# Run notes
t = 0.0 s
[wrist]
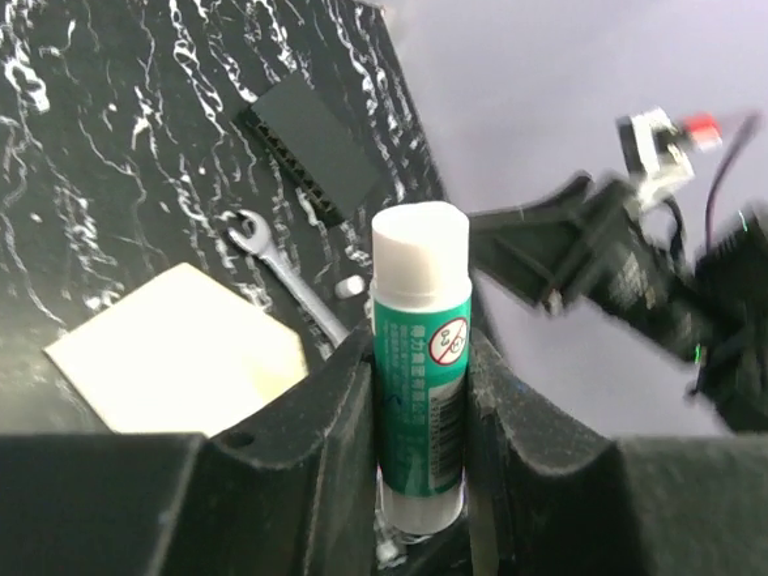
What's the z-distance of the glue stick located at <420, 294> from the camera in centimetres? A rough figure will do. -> approximately 10 centimeters
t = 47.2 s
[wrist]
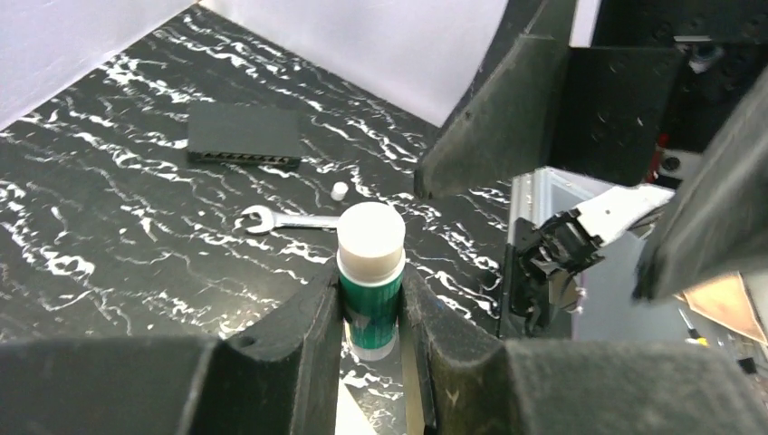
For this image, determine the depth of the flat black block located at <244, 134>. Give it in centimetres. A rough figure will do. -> approximately 58 centimeters
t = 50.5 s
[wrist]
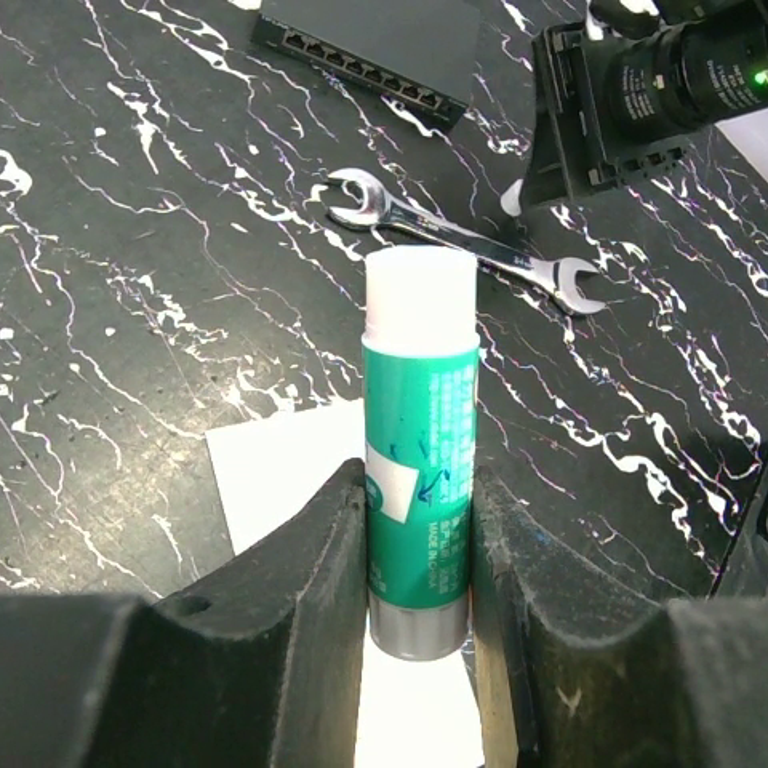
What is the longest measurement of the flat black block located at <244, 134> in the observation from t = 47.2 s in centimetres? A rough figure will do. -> approximately 16 centimeters
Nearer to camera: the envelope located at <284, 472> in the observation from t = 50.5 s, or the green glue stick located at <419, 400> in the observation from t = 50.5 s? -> the green glue stick
